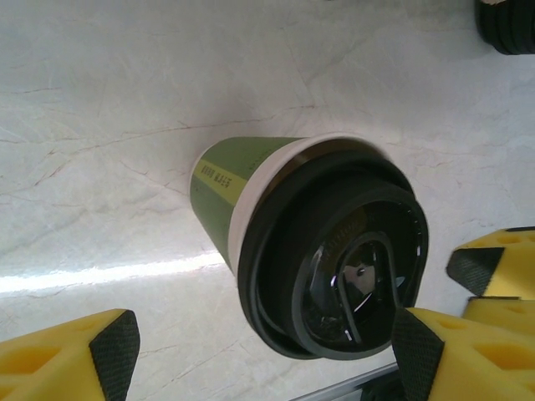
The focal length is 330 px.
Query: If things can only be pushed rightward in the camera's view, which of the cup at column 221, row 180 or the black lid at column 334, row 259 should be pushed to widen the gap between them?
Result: the black lid
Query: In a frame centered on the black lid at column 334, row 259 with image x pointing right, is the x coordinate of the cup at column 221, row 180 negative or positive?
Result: negative
